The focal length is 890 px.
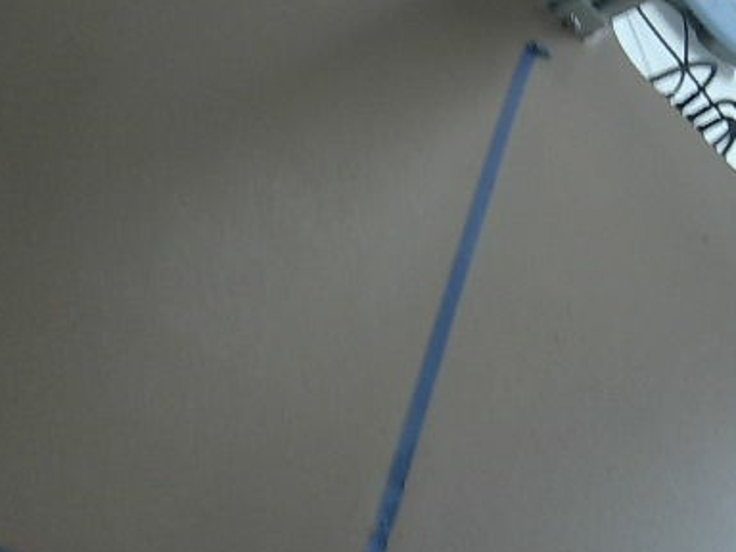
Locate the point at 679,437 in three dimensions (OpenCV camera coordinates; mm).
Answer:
(173, 90, 490)

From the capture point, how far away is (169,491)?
0.992 ft

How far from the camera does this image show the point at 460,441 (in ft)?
1.267

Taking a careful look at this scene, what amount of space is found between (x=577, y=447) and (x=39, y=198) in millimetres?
271

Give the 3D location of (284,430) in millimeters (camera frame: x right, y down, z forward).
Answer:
(-30, 56, 334)

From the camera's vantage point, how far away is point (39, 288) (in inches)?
11.45

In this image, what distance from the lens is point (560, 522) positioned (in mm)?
418

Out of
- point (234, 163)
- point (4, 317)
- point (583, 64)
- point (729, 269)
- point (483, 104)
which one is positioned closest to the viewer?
point (4, 317)

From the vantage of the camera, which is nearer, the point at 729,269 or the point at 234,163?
the point at 234,163

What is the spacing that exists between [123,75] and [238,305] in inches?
3.63

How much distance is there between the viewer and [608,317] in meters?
0.466

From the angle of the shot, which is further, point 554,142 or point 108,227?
point 554,142

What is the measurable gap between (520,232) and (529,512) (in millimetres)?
131

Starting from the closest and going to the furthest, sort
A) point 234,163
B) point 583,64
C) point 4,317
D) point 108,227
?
point 4,317, point 108,227, point 234,163, point 583,64

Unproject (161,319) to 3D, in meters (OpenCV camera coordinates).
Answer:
(-0.069, 0.014, 0.313)

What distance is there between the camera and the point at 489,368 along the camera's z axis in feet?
1.328

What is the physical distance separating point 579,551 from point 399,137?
0.696ft

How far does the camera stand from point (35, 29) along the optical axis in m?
0.308

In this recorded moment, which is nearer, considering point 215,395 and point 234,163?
point 215,395

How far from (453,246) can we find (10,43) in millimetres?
199

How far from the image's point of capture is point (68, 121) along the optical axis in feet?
1.012

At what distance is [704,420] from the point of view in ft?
1.666
